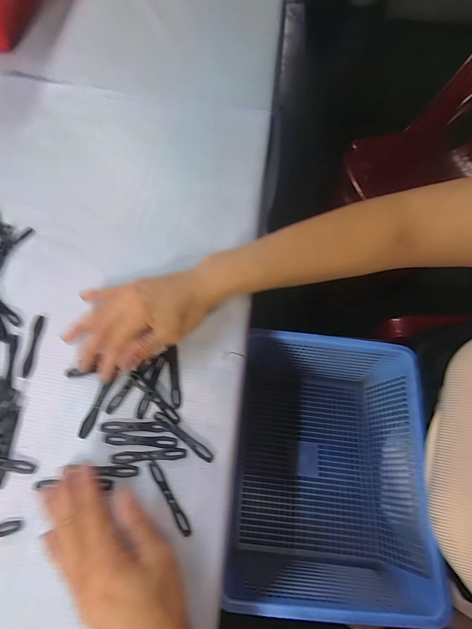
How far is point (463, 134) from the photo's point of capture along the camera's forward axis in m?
0.861

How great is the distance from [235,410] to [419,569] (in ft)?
0.892

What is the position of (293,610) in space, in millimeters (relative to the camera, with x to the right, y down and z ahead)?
(57, 293, 266)

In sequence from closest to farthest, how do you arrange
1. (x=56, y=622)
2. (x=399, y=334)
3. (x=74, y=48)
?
1. (x=56, y=622)
2. (x=399, y=334)
3. (x=74, y=48)

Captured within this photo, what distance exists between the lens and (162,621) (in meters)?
0.170

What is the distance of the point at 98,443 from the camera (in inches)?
10.36

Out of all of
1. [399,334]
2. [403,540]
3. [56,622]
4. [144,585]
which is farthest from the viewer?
[399,334]

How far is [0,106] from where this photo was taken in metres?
0.466

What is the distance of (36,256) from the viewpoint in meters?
0.357

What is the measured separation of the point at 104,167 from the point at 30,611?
0.495 metres

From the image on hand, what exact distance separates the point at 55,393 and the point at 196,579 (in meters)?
0.212

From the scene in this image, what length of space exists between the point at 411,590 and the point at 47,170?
67.7 centimetres

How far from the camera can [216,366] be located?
0.310 metres

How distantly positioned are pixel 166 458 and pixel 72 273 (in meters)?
0.239

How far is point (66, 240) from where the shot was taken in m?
0.377

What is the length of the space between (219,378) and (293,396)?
204 mm

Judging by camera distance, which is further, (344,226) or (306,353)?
(306,353)

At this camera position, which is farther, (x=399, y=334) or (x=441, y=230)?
(x=399, y=334)

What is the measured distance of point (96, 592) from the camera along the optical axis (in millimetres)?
173

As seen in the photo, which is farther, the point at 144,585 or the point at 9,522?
the point at 9,522

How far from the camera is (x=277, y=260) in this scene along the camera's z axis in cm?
31.3

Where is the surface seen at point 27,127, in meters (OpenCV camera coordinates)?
(-0.299, -0.258, 0.451)

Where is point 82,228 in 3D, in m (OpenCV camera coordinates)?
(-0.195, -0.103, 0.388)
